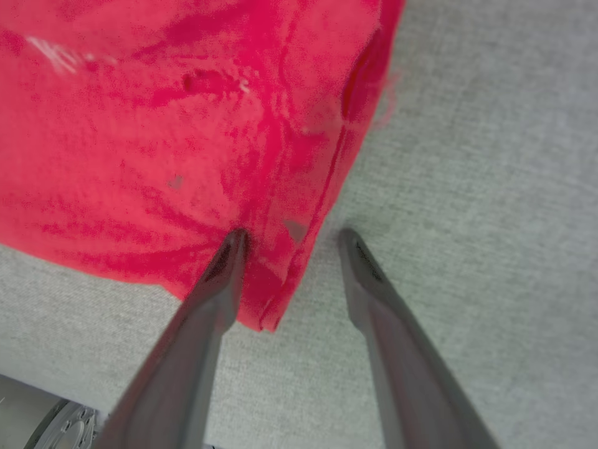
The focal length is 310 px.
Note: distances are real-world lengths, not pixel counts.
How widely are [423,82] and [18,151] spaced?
0.122 meters

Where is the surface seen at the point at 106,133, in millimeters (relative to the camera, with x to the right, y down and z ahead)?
(-58, -27, 88)

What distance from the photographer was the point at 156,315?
0.376 feet

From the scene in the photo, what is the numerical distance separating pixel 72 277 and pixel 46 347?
0.051 metres

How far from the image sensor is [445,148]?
0.084m

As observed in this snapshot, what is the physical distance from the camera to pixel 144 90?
0.274 feet

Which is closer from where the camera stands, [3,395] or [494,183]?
[494,183]

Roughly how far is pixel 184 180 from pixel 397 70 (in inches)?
2.65

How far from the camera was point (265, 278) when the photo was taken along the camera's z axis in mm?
103

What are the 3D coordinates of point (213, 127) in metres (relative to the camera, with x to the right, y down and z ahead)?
(-0.025, -0.028, 0.086)

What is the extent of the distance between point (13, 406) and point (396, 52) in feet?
1.483

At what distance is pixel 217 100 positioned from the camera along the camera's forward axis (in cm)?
8.3

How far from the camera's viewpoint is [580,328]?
0.338 feet

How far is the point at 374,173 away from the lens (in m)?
0.087

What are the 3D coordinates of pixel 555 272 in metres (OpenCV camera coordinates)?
(0.080, 0.015, 0.096)

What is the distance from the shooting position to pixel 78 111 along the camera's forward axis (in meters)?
0.086

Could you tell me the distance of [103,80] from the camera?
3.25 inches

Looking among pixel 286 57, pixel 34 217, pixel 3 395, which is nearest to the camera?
pixel 286 57

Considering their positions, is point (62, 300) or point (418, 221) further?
point (62, 300)

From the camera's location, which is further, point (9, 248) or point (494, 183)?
point (9, 248)

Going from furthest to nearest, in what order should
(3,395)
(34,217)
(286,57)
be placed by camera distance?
(3,395)
(34,217)
(286,57)

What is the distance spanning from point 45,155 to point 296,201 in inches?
3.18

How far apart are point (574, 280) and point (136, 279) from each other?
0.144 m
